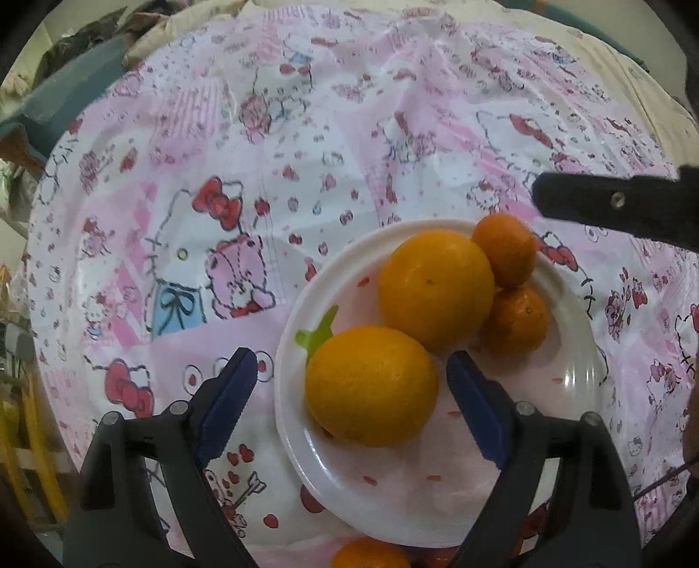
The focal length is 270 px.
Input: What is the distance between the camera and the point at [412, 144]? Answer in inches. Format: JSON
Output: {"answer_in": 8.2}
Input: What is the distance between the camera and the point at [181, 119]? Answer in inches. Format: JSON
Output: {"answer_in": 9.0}
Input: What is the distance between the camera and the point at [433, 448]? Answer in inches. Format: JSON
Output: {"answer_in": 5.1}
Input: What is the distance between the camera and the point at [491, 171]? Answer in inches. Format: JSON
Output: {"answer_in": 7.8}
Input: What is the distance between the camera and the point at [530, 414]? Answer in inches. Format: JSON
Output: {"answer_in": 2.5}
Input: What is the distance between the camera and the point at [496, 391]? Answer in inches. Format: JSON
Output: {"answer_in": 3.1}
